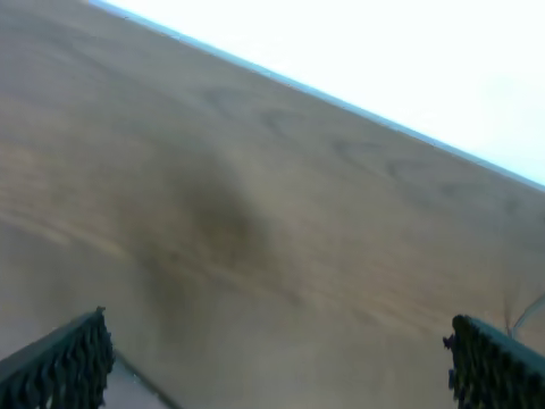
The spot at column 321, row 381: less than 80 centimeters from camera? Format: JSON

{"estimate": true}

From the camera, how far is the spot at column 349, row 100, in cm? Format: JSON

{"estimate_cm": 60.0}

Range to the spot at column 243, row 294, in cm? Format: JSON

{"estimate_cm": 38.6}

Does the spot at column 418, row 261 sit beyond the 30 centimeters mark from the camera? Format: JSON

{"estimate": true}

